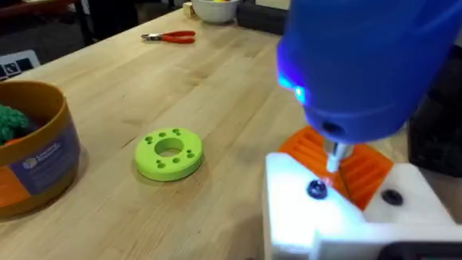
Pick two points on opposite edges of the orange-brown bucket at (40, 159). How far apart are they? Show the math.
True size ≈ 14.6 cm
Opposite edges: (39, 82), (39, 206)
Size in the image = 206 - 82 = 124 px
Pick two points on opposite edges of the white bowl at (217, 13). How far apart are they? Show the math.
True size ≈ 12.4 cm
Opposite edges: (193, 5), (236, 5)
Size in the image = 236 - 193 = 43 px
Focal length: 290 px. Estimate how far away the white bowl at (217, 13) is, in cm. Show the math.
Distance = focal length × true size / size in the image = 290 × 12.4 / 43 = 83.6 cm
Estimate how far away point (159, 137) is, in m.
0.401
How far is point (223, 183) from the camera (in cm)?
36.7
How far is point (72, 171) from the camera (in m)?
0.343
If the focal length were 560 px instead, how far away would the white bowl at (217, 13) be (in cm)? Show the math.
Distance = focal length × true size / size in the image = 560 × 12.4 / 43 = 161.5 cm
